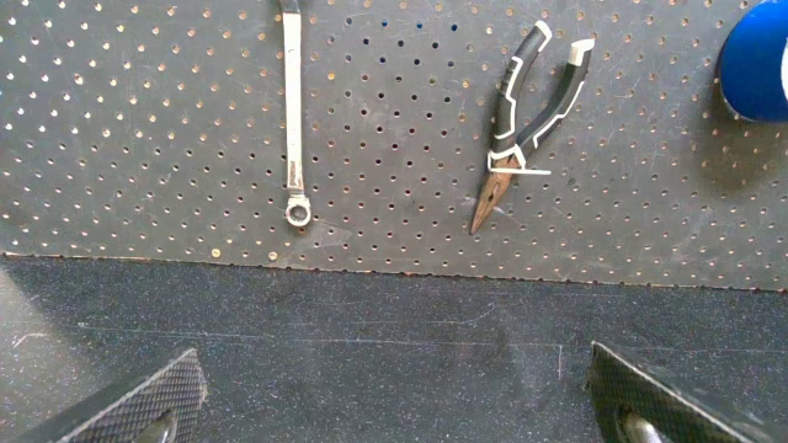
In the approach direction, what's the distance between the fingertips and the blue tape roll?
9.9 inches
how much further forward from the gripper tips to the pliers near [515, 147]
9.6 inches
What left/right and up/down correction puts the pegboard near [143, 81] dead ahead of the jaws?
left 8.0 inches, then up 1.4 inches
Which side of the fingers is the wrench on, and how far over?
left 3.6 inches
